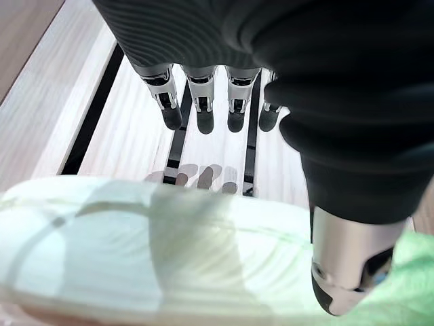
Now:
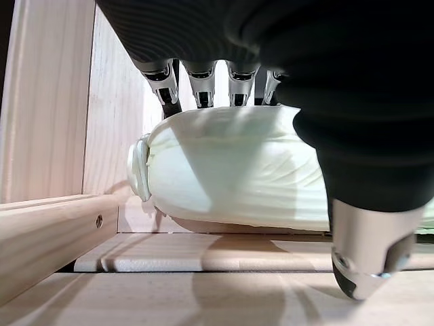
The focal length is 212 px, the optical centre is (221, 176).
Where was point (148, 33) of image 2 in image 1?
on the gripper
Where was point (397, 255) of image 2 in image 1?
on the gripper
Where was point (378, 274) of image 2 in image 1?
on the gripper
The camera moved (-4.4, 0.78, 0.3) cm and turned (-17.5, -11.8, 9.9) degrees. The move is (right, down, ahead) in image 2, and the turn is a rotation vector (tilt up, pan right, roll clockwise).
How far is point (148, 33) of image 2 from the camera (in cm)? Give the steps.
Match in image 1: it moves with the camera, so can't triangulate
Depth by eye ≈ 7.0 cm
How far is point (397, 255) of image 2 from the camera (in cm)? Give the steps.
Match in image 1: it moves with the camera, so can't triangulate
Depth by eye ≈ 7.0 cm
